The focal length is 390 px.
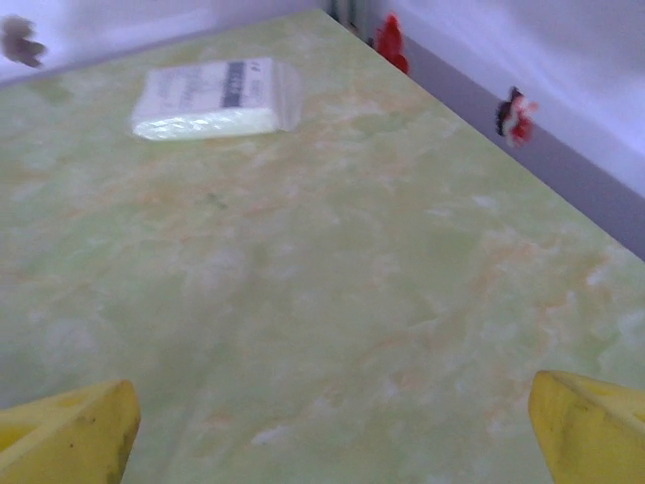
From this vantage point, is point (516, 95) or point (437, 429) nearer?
point (437, 429)

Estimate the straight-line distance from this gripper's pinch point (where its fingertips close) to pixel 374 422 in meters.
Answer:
0.082

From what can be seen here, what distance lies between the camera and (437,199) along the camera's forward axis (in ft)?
0.791

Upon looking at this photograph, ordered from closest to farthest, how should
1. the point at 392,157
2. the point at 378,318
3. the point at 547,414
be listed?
the point at 547,414, the point at 378,318, the point at 392,157

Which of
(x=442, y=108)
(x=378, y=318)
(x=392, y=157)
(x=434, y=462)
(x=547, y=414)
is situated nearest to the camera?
(x=547, y=414)

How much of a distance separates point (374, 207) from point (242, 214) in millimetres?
80

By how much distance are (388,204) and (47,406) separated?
0.195 m

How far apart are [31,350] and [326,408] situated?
14.4cm

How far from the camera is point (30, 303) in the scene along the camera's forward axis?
202 millimetres

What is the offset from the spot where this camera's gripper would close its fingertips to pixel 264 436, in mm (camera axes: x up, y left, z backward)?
(-43, 27, -68)

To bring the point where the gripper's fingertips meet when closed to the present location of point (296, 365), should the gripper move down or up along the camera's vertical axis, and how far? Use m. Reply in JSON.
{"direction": "down", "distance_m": 0.019}

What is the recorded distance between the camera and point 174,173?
10.26 inches

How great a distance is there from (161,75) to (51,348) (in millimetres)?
207

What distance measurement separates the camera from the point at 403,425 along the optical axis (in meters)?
0.162

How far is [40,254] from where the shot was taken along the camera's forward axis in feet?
0.727

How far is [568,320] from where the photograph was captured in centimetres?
18.9

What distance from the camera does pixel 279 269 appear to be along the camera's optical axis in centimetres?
21.1

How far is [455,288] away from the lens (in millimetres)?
201

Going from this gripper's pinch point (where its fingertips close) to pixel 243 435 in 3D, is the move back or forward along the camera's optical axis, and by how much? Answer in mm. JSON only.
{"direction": "forward", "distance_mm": 68}

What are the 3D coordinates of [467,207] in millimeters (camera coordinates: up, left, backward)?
(21, -85, -236)

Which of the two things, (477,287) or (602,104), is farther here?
(602,104)

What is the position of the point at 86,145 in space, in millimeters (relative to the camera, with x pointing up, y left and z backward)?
(70, 174, -282)

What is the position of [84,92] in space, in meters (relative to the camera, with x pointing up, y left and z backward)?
(0.127, 0.203, -0.327)

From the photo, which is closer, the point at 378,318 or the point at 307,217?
the point at 378,318

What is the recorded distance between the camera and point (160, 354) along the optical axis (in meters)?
0.183

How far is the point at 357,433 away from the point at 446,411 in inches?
1.53
